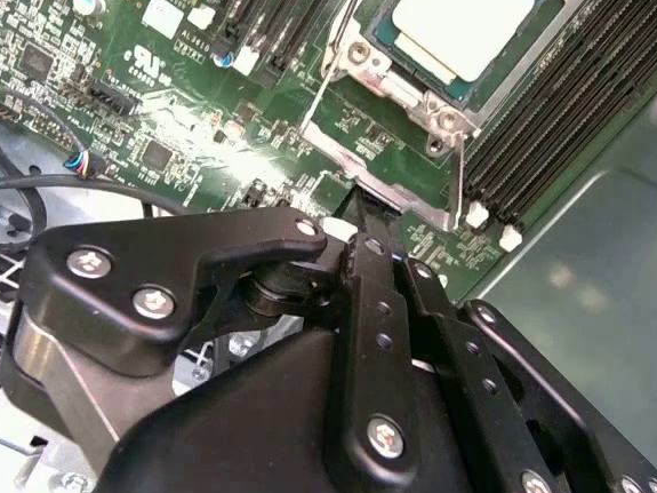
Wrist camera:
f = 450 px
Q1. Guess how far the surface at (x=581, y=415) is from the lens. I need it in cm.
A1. The camera is 9.8 centimetres from the surface at (x=581, y=415).

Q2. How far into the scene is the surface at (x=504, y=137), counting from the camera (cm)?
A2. Roughly 19.7 centimetres from the viewpoint.

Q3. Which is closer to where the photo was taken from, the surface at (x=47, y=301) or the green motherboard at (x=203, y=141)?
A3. The surface at (x=47, y=301) is the nearer one.

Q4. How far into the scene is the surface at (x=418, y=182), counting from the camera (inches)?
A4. Roughly 8.3 inches from the viewpoint.

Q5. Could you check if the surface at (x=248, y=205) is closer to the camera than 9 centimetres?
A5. no

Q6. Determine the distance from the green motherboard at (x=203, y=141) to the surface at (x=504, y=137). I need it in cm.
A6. I'd say 13.4 centimetres.

